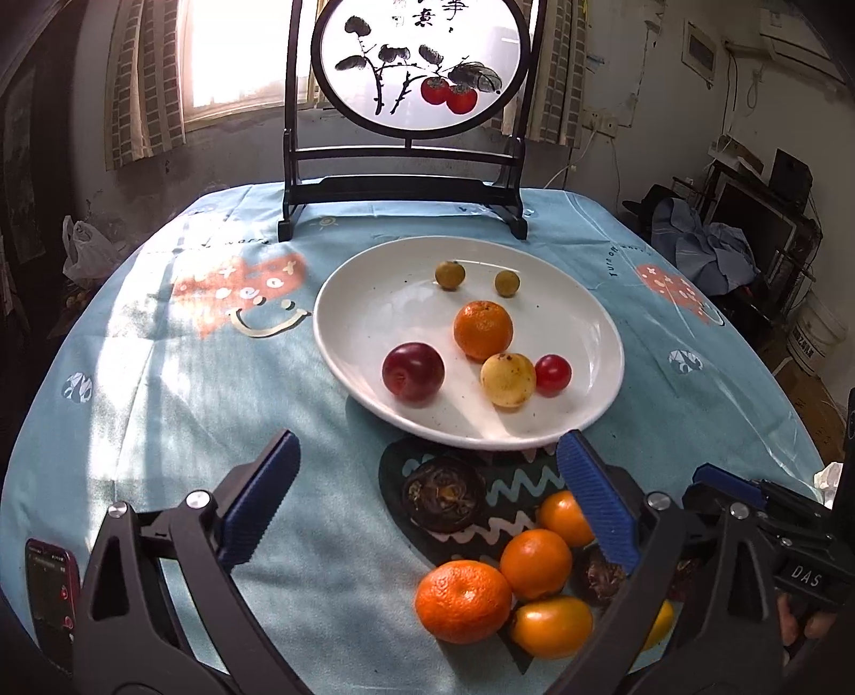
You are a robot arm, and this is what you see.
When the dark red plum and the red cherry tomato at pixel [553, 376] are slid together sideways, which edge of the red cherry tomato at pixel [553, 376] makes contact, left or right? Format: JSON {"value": "left"}
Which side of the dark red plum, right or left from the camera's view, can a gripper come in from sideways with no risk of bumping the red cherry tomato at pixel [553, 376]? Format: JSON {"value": "left"}
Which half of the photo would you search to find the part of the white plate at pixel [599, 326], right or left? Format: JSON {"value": "right"}
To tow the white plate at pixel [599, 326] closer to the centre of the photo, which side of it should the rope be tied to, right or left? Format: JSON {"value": "left"}
